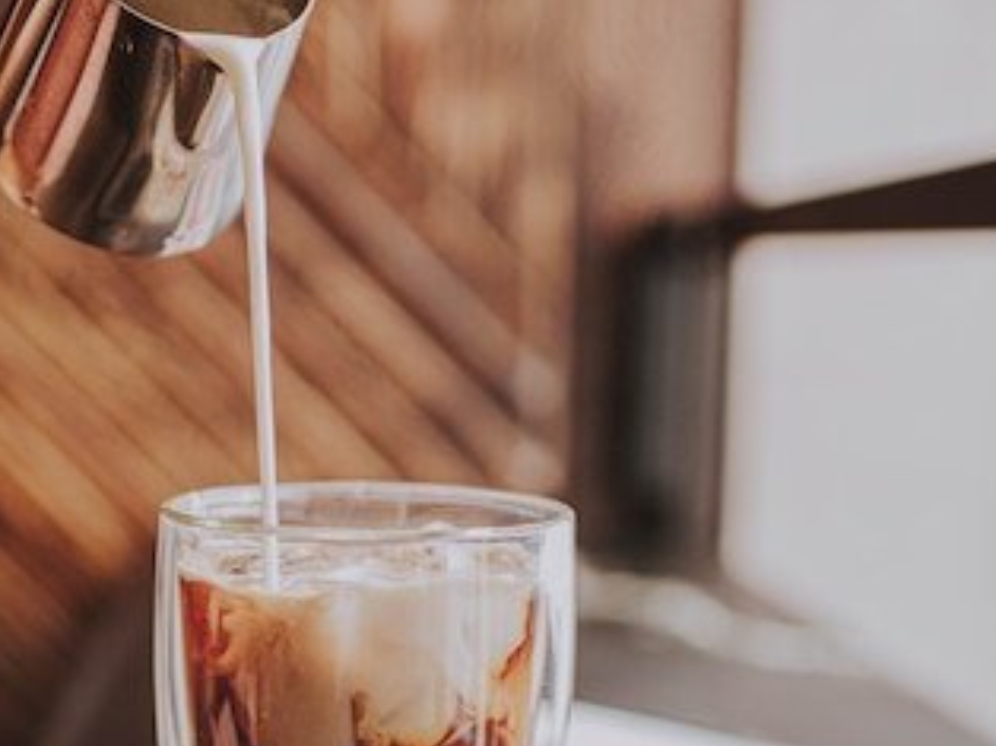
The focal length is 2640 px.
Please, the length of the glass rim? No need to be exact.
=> About 0.09 meters.
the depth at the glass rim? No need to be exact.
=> It's about 0.60 meters away.
